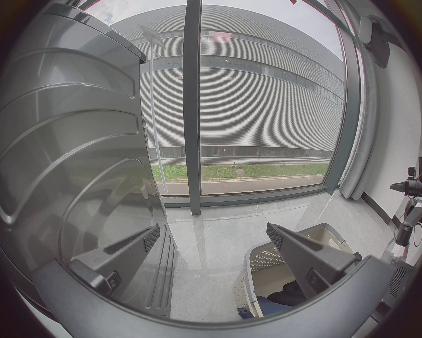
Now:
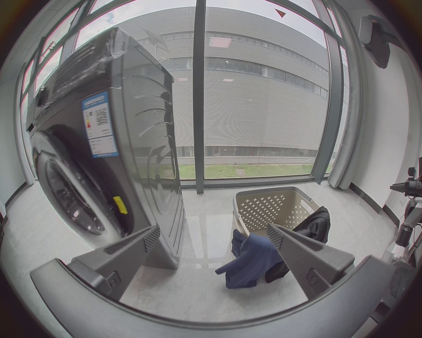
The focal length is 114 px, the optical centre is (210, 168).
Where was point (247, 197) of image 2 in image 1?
[264, 249]
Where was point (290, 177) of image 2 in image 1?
[301, 188]
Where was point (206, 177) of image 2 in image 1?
[203, 192]
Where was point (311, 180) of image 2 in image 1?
[323, 191]
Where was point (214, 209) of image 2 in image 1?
[213, 238]
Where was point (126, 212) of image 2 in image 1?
out of view
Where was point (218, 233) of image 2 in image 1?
[219, 274]
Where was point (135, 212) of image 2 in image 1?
out of view
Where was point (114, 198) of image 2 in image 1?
out of view
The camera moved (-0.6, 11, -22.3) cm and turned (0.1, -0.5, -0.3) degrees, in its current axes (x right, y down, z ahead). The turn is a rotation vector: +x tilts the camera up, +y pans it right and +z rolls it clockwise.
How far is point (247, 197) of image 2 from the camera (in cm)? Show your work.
Same point in image 1: (264, 249)
Lens distortion: too large to triangulate
Depth by eye ≈ 49.9 cm
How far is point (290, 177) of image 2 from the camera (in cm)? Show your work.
Same point in image 1: (301, 188)
Lens distortion: too large to triangulate
Depth by eye ≈ 118.9 cm
